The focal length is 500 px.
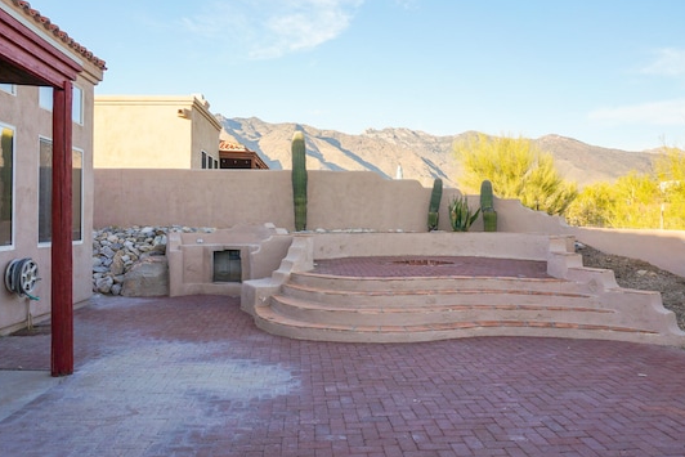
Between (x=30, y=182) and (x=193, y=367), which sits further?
(x=30, y=182)

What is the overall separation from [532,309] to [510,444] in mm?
4146

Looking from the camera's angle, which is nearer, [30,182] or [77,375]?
[77,375]

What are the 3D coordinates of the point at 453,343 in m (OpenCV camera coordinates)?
(1.53, 1.57, 6.83)

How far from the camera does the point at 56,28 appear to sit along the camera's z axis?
7272 mm

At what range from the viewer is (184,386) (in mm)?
5084

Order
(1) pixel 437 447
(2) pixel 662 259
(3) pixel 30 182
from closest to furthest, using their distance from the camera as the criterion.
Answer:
(1) pixel 437 447
(3) pixel 30 182
(2) pixel 662 259

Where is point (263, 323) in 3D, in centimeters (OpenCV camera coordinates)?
(-121, 146, 768)

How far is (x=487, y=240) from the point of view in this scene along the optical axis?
1213 cm

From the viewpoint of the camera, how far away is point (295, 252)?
940 cm

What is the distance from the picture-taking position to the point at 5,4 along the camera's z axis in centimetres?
615

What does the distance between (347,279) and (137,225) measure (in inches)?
385

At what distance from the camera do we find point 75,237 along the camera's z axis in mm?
9087

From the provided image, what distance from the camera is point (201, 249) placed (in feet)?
35.9

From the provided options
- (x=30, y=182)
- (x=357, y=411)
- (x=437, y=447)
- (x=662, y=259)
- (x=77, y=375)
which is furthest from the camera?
(x=662, y=259)

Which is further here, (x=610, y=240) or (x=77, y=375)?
(x=610, y=240)

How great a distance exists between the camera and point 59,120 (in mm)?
5258

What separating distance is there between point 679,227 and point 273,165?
6671cm

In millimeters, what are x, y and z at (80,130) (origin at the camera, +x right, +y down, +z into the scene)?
(-4788, -1792, 9160)

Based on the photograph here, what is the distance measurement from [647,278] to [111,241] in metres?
12.0

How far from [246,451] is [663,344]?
6.14 meters

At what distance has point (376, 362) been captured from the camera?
5981mm

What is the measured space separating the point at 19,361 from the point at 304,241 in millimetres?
4997
